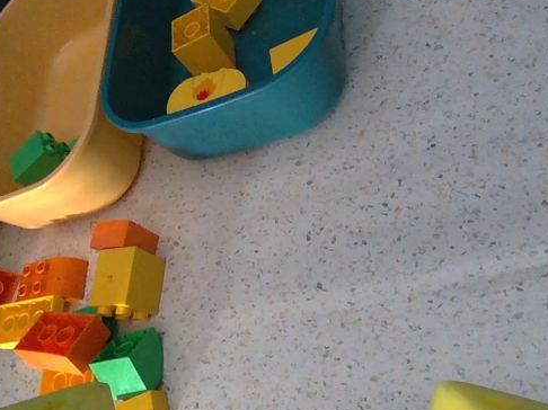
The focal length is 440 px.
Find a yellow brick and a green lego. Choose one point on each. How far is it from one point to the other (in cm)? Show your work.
Yellow brick: pixel (16, 318), depth ≈ 32.6 cm
Green lego: pixel (129, 365), depth ≈ 25.6 cm
Gap in the image plane ≈ 10.7 cm
Depth gap = 32.6 - 25.6 = 7.0 cm
Distance = sqrt(gap in the image plane^2 + depth gap^2) = sqrt(10.7^2 + 7.0^2) = 12.8 cm
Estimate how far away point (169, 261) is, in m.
0.306
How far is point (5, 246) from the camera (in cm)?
39.9
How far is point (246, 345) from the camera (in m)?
0.258
